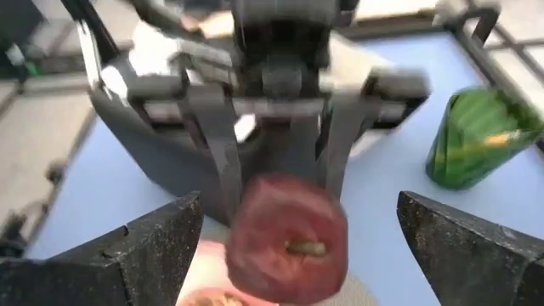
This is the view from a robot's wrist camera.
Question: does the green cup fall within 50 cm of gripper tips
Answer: yes

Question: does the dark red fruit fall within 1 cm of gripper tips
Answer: no

